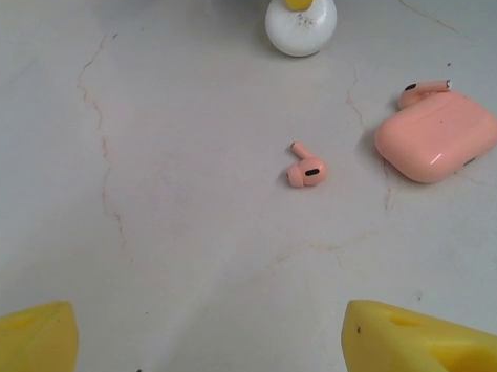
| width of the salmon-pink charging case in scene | 44 millimeters |
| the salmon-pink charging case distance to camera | 215 millimeters |
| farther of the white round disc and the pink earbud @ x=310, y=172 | The white round disc |
